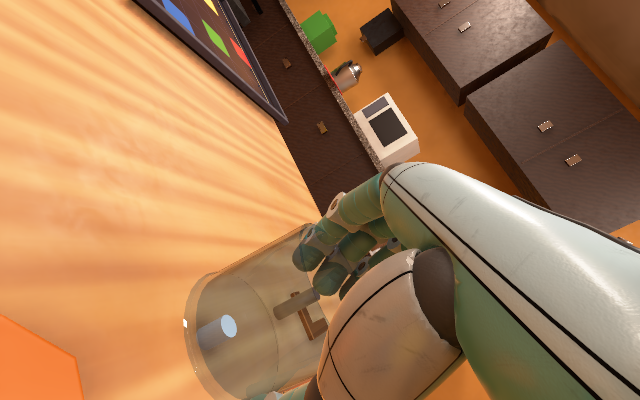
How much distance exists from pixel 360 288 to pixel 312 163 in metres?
3.063

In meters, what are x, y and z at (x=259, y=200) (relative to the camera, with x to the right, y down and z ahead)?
(-0.104, 0.001, 0.559)

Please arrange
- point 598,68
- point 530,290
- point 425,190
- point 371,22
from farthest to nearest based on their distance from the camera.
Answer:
point 371,22 → point 598,68 → point 425,190 → point 530,290

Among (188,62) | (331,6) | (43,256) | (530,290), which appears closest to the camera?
(530,290)

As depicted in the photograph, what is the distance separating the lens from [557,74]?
285.5 centimetres

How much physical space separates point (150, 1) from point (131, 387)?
55.9 centimetres

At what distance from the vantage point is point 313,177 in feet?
10.189

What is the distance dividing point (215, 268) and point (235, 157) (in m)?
0.260

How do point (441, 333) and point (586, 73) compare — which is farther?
point (586, 73)

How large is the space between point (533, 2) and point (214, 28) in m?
4.099

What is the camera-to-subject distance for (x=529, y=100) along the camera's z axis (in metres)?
2.897

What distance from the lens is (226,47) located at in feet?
2.879

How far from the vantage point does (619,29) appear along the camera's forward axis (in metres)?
2.801

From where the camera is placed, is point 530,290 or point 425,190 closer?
point 530,290

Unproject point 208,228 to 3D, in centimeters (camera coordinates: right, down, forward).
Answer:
(-13.1, 3.3, 38.2)

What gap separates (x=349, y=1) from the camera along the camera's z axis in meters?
4.337

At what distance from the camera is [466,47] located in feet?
10.376

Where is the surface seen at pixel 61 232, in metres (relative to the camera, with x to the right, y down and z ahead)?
(-0.178, 0.022, 0.225)

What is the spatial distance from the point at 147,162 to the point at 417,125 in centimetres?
374.3

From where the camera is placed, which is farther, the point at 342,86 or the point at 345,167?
the point at 342,86

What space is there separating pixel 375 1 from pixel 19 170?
4815mm

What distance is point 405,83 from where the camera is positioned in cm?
388.7

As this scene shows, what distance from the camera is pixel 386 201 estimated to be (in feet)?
0.412
